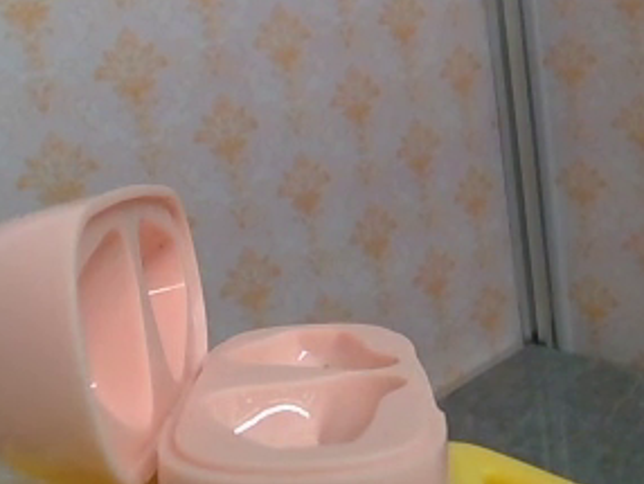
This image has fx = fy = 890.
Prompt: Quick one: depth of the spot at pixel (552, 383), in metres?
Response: 0.827

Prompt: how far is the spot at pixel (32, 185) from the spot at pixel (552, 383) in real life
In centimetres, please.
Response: 49.8

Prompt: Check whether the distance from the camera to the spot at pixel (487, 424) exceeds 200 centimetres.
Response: No

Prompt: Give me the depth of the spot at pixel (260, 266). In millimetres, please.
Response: 726

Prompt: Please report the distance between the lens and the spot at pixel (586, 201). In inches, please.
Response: 35.1

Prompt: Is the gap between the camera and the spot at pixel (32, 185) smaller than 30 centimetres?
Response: No

